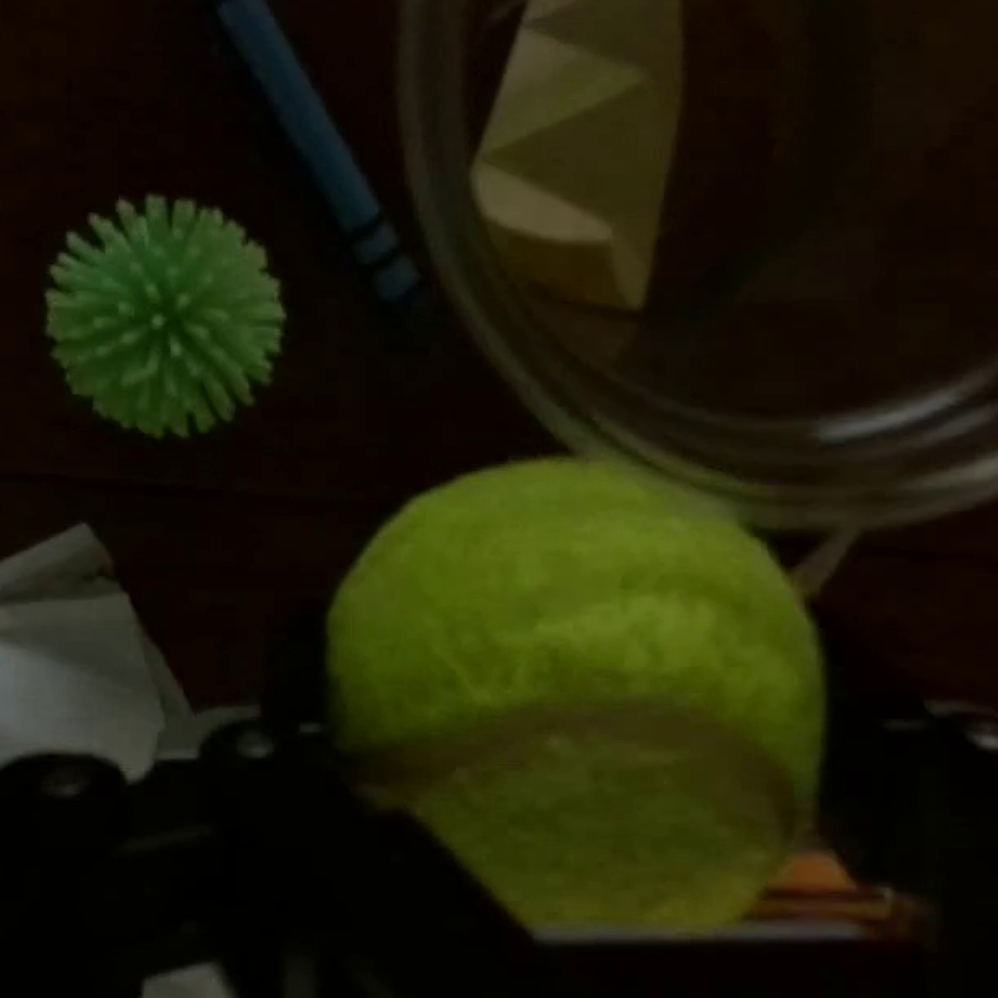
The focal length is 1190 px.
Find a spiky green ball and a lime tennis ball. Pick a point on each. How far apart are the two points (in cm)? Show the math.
Spiky green ball: at (164, 305), depth ≈ 19.7 cm
Lime tennis ball: at (575, 666), depth ≈ 13.0 cm
Difference across the image ≈ 7.4 cm
Depth difference = 19.7 - 13.0 = 6.7 cm
Straight-line distance = √(difference across the image² + depth difference²) = √(7.4² + 6.7²) = 10.0 cm
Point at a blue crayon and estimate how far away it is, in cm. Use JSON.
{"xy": [315, 146], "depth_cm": 20.7}
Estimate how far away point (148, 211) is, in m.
0.199
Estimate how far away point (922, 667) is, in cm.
26.2
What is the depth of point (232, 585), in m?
0.238
